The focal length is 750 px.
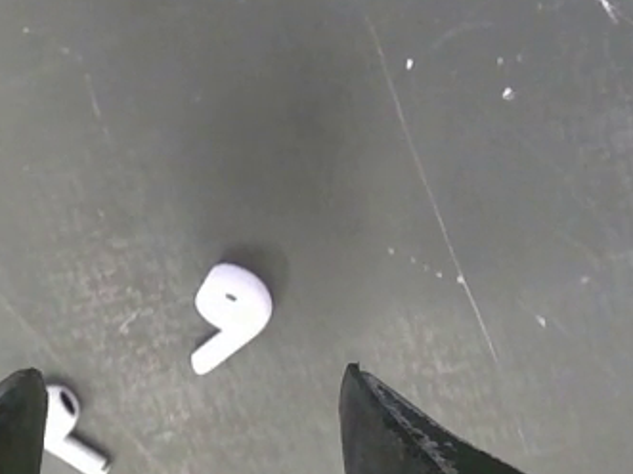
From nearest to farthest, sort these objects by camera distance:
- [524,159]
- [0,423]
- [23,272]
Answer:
[0,423]
[524,159]
[23,272]

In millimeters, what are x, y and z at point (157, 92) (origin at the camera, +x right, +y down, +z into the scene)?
(-37, -33, 172)

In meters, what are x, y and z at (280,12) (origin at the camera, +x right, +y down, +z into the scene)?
(-0.008, -0.048, 0.165)

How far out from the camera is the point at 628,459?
0.187 meters

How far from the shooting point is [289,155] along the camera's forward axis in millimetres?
173

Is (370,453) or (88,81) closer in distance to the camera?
(370,453)

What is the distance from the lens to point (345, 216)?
17.6cm

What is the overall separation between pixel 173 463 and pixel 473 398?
0.270 ft

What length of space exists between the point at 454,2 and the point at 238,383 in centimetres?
10.3

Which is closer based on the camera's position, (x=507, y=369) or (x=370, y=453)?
(x=370, y=453)

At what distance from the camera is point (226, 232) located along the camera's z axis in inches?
7.10

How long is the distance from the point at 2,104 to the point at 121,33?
3.6 centimetres

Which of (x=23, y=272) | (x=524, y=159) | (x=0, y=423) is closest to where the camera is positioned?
(x=0, y=423)

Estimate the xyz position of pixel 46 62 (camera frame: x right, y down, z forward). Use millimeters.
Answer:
(-64, -41, 172)

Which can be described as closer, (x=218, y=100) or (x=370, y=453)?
(x=370, y=453)

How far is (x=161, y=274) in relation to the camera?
18.5cm

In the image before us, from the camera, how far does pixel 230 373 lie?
0.192m

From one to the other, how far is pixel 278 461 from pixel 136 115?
97 mm

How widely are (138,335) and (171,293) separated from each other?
0.61 inches

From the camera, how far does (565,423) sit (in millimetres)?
186

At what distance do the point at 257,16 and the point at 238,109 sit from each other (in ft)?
0.068

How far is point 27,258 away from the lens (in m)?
0.188

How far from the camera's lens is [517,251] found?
175 mm
